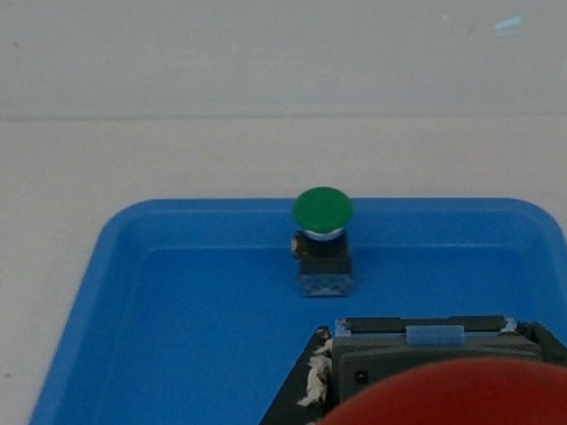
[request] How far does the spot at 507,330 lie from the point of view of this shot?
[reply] approx. 9.7 cm
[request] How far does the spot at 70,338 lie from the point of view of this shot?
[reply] approx. 39.8 cm
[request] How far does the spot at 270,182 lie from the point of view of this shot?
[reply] approx. 53.4 cm
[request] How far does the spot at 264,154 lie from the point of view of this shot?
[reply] approx. 56.5 cm
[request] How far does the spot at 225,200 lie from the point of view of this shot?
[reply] approx. 47.4 cm
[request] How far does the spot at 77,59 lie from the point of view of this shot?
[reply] approx. 61.1 cm
